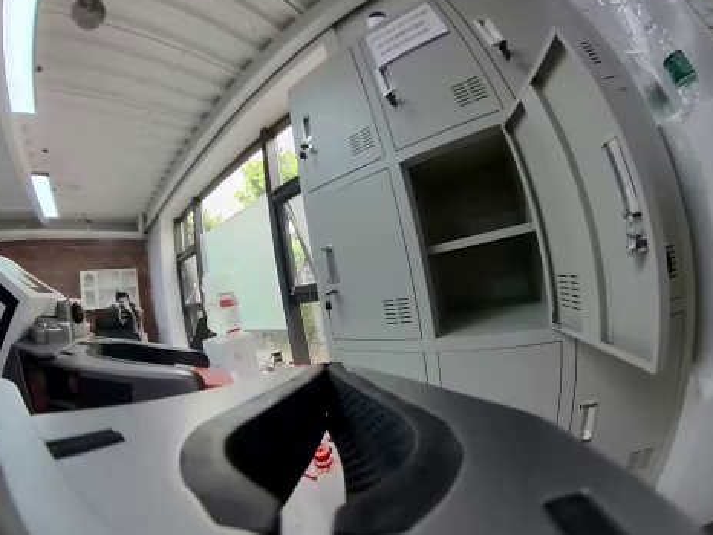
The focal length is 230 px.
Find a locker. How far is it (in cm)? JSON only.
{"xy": [354, 222], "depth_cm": 58.6}
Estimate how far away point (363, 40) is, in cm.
56.0
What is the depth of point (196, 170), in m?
2.272
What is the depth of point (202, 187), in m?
2.663
